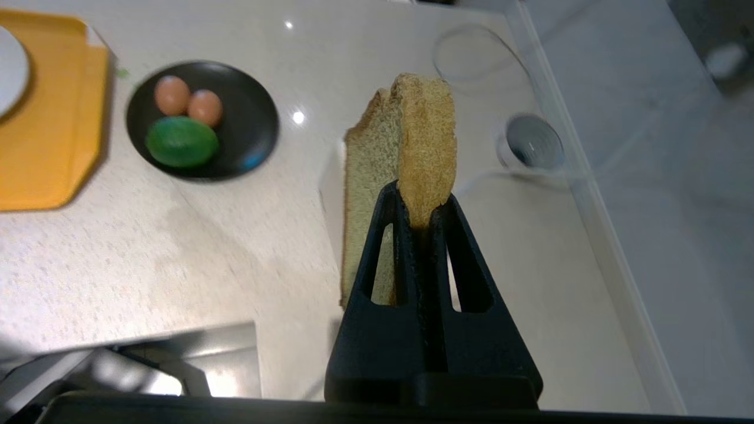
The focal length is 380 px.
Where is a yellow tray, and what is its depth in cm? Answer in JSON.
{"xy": [50, 128], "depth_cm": 50.0}
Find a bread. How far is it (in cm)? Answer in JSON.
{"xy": [407, 122], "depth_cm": 10.8}
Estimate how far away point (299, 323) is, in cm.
50.7
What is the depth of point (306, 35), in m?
0.689
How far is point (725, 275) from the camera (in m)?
0.522
